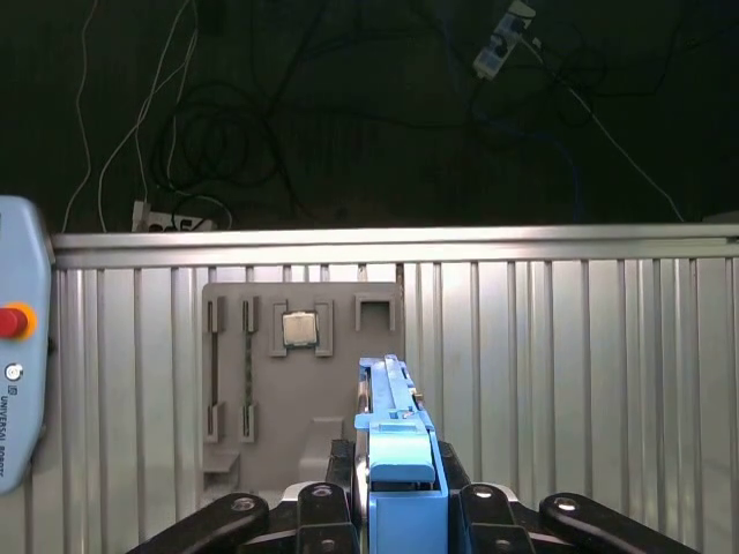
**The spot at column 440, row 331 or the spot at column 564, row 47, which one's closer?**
the spot at column 440, row 331

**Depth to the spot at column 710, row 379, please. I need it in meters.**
about 0.492 m

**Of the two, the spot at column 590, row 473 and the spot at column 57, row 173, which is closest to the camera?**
the spot at column 590, row 473

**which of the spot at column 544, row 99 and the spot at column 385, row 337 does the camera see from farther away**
the spot at column 544, row 99

